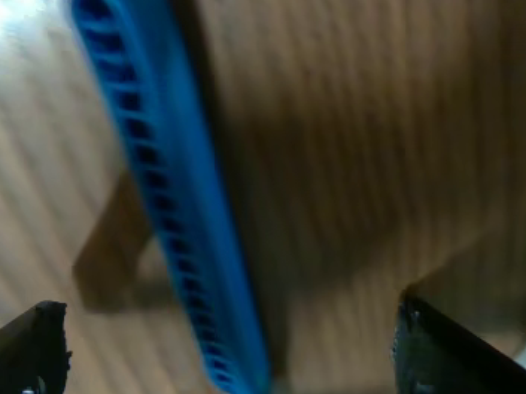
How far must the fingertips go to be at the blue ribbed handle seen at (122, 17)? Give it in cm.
Approximately 6.3 cm.

